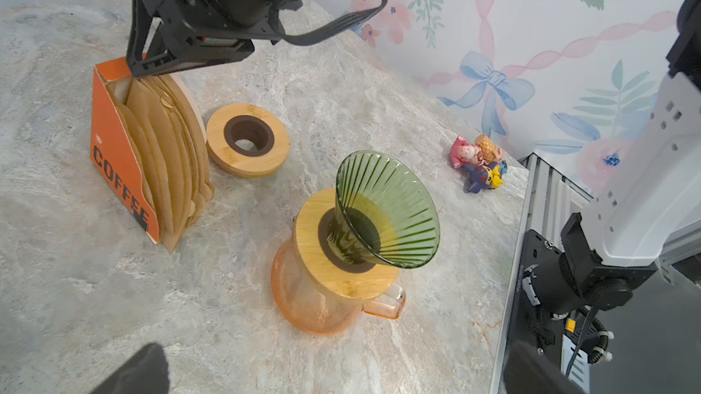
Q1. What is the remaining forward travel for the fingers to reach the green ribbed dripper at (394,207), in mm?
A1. 194 mm.

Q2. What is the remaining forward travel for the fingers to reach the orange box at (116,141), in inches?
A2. 8.6 in.

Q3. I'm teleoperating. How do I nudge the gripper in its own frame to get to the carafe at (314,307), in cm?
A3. Left 2.4 cm, then down 20.8 cm, then forward 20.4 cm.

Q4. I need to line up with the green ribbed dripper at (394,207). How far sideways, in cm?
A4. Right 5.1 cm.

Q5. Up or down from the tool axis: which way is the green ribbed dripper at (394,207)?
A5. Down.

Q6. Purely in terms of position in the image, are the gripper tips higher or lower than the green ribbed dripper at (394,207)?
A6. Lower.

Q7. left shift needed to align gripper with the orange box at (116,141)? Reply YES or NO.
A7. YES.

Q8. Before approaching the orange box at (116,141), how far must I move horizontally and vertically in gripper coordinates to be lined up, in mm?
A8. Left 190 mm, then down 36 mm.

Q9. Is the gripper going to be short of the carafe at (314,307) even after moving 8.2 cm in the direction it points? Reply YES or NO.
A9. YES.

